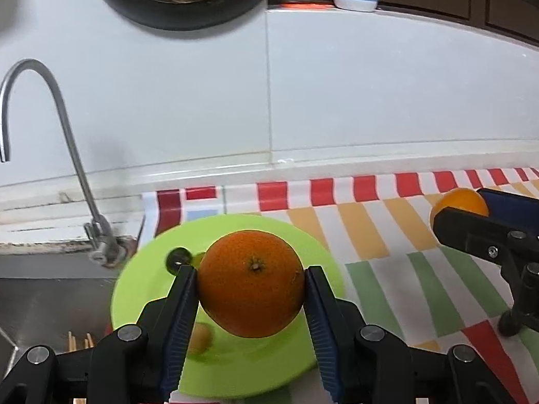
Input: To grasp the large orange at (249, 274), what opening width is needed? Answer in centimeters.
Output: around 3.7 centimeters
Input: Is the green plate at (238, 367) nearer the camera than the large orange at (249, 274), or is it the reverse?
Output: the large orange
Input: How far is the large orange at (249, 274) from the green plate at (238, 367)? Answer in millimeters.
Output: around 167 millimeters
